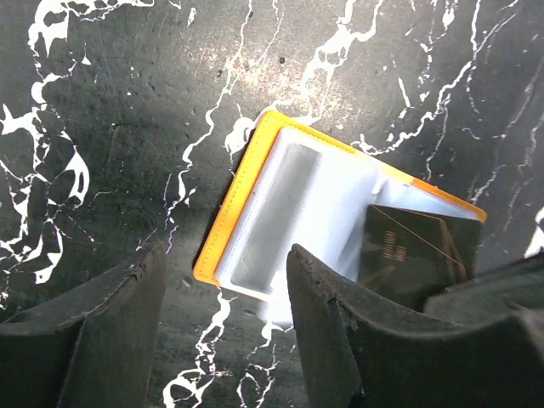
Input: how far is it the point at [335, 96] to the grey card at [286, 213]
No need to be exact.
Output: around 3 inches
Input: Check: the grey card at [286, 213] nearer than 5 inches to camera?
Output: no
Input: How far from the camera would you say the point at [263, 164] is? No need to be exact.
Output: around 8 inches
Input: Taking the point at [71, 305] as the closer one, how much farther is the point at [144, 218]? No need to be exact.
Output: around 5 inches
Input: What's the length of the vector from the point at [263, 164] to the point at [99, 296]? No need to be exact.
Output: around 5 inches
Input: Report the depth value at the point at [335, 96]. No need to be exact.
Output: around 8 inches
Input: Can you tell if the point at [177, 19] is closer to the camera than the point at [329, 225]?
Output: yes
